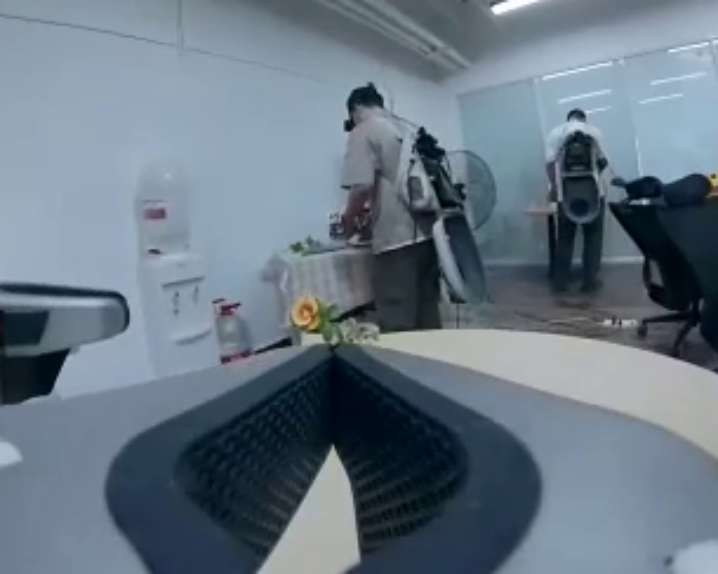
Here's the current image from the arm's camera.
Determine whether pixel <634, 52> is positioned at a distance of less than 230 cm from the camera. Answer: No.
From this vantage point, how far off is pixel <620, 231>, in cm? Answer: 363.4 cm.
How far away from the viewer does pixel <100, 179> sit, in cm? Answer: 155.1 cm.
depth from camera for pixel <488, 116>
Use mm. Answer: 4156 mm.
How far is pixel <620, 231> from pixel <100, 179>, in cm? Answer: 487.6 cm.
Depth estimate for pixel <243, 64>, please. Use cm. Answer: 206.5 cm.
